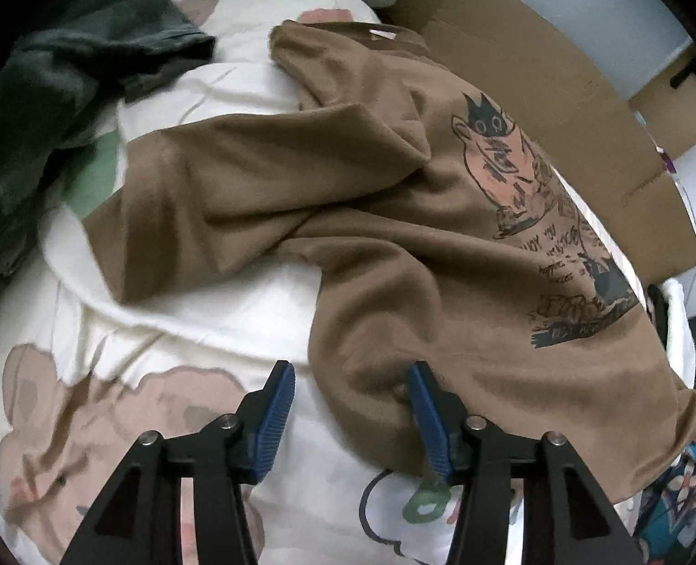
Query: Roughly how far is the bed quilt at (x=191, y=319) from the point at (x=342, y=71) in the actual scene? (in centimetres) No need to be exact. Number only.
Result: 19
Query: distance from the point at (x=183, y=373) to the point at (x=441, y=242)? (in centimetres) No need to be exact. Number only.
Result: 15
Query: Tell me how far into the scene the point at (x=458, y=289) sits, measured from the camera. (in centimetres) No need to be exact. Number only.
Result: 15
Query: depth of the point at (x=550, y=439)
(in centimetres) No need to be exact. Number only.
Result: 6
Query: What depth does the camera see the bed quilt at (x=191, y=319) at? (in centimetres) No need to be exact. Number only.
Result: 12
